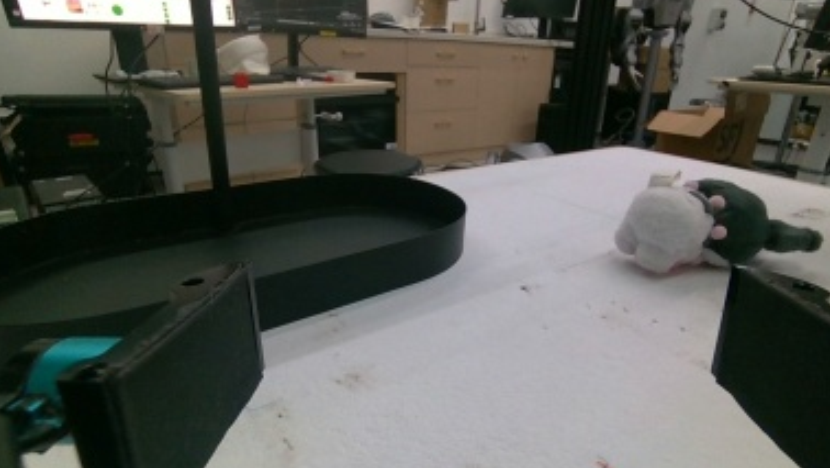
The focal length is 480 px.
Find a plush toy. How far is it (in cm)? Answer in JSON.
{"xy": [697, 223], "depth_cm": 29.4}
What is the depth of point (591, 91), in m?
1.474
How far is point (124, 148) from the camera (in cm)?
231.5
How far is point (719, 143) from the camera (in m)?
2.182
